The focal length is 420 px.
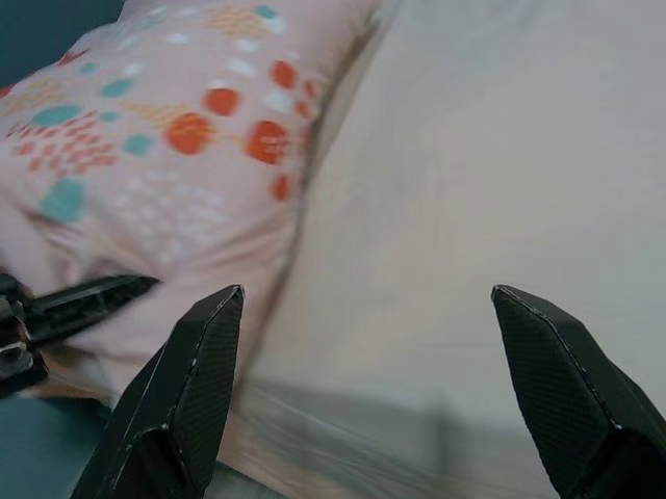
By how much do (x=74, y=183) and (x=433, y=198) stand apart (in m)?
0.256

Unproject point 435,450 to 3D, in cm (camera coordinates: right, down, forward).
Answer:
(5.4, 11.0, 22.1)

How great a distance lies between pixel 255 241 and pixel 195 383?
242mm

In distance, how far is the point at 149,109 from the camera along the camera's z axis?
1.054 feet

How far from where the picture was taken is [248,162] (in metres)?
0.329

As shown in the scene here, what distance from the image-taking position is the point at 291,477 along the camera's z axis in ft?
1.043

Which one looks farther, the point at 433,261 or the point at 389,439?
the point at 433,261

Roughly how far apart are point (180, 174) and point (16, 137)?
0.116m

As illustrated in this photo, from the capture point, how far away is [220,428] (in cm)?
9.0

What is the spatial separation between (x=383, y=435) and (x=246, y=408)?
0.336 ft

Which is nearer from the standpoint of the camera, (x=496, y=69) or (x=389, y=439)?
(x=389, y=439)

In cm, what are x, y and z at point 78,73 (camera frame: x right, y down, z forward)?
(-21.7, -14.5, 35.3)

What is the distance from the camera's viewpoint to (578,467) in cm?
7.5

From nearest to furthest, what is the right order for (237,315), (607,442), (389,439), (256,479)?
(607,442) < (237,315) < (389,439) < (256,479)

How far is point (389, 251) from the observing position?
30.7 centimetres

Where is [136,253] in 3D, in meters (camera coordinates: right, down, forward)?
(-0.127, 0.006, 0.269)

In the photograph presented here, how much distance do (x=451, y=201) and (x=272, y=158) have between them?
0.150m

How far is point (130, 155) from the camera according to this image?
290 mm

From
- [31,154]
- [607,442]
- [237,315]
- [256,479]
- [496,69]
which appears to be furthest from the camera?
[496,69]

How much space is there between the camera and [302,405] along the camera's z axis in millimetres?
261

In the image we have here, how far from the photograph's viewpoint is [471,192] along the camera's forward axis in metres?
0.322

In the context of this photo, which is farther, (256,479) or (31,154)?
(256,479)

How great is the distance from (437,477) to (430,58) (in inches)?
19.65
